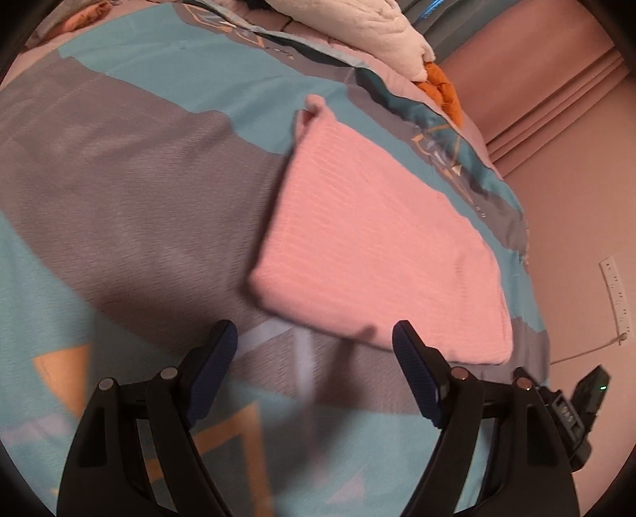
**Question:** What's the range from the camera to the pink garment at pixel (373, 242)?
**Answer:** Somewhere near 0.172 m.

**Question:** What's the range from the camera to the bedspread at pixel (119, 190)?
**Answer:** Somewhere near 0.099 m.

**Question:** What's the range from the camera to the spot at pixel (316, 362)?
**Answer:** Somewhere near 0.124 m.

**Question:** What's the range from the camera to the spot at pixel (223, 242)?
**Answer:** Somewhere near 0.126 m.

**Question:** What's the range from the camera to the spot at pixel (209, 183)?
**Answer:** Somewhere near 0.136 m.

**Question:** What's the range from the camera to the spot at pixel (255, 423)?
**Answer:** Somewhere near 0.092 m.

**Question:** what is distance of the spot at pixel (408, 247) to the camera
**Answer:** 0.198 m, roughly.

